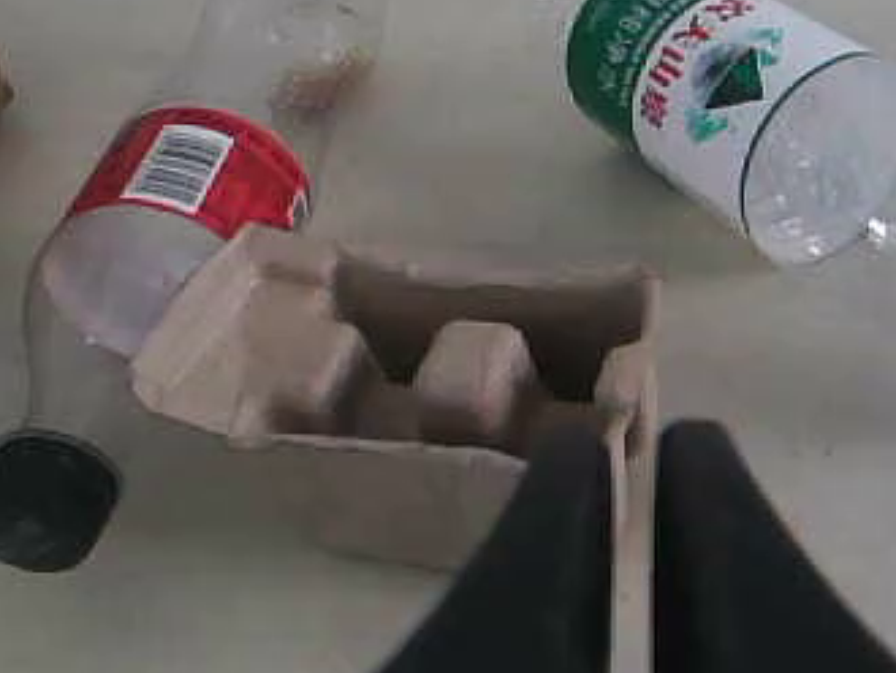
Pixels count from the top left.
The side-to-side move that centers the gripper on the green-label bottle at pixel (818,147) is 0.053 metres right.
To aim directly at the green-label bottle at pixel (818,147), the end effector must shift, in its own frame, down.
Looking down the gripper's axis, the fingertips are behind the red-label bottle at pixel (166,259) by 0.223 metres.
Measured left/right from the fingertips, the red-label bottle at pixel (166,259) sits 0.121 metres left.
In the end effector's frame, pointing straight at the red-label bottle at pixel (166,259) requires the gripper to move down.
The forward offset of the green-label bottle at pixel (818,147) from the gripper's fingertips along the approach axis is 0.241 metres.
